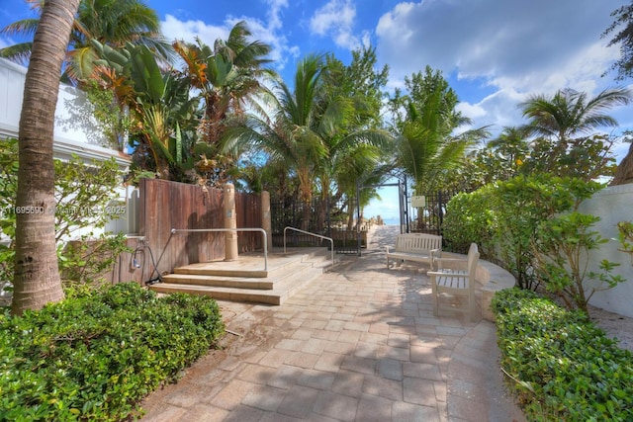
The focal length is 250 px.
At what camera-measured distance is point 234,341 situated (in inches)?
130

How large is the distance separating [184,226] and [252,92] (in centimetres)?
776

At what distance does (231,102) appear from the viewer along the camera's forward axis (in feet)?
38.4

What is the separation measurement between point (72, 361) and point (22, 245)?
5.13 feet

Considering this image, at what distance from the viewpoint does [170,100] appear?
10.9 meters

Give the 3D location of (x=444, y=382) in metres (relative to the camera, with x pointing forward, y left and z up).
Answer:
(2.35, -1.19, -1.59)

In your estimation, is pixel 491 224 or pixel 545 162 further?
pixel 545 162

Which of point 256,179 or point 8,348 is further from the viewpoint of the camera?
point 256,179

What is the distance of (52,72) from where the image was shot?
271 centimetres

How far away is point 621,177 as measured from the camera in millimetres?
4629

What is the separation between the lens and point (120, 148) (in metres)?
8.01

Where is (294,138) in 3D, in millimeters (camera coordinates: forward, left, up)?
(9117, 799, 2591)

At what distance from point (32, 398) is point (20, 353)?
658 millimetres

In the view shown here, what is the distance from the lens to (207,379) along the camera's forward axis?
2.52m

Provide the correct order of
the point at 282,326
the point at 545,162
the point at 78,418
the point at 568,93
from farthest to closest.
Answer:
the point at 568,93, the point at 545,162, the point at 282,326, the point at 78,418

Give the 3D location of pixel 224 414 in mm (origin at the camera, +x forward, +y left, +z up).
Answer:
(2029, 739, -1628)

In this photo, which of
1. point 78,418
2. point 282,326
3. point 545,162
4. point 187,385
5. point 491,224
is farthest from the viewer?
point 545,162

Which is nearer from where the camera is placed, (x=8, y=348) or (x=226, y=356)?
(x=8, y=348)

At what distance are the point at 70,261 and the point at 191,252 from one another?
3.13 metres

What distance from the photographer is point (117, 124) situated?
7828 millimetres

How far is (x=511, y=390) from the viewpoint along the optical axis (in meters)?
1.99

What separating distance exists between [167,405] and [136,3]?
52.9 ft

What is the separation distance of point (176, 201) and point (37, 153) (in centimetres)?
400
